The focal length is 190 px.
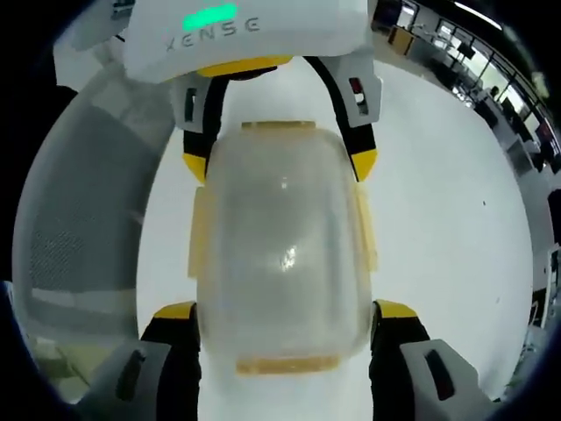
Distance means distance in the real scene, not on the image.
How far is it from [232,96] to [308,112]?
136 millimetres

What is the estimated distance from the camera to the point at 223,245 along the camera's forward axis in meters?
0.123

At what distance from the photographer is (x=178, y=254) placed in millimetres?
175

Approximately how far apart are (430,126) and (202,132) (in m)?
0.420

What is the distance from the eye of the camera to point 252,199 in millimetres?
136

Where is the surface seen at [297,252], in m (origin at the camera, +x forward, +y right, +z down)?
(0.125, 0.010, 0.024)

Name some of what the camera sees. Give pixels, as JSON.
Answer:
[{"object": "chair", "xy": [70, 228]}]

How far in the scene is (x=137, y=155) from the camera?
20.3 cm

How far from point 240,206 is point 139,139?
22.7 centimetres

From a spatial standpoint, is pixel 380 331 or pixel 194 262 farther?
pixel 194 262

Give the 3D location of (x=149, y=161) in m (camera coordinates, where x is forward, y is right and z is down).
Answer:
(0.224, -0.206, -0.084)

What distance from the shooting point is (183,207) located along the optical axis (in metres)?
0.193

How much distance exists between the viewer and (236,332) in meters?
0.101

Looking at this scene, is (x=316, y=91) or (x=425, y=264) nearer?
(x=425, y=264)

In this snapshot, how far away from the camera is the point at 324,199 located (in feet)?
0.445

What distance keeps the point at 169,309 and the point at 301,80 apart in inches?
15.09

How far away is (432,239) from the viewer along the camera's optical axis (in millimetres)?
185
